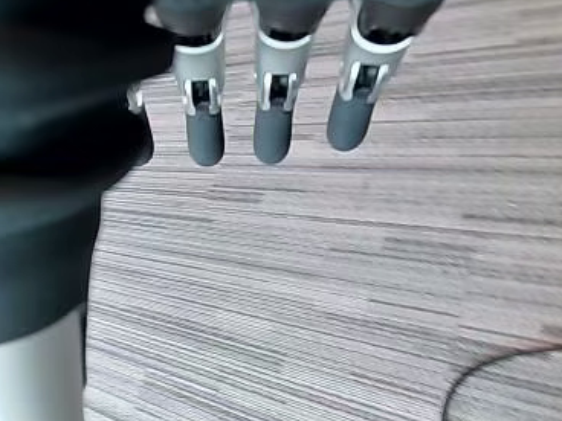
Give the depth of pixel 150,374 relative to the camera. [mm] 776 mm
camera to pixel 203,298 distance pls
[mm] 802 mm
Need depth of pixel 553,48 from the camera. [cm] 76.2 cm
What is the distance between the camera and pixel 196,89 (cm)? 13.8 cm
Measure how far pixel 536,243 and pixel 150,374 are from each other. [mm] 583 mm
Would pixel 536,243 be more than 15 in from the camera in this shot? yes
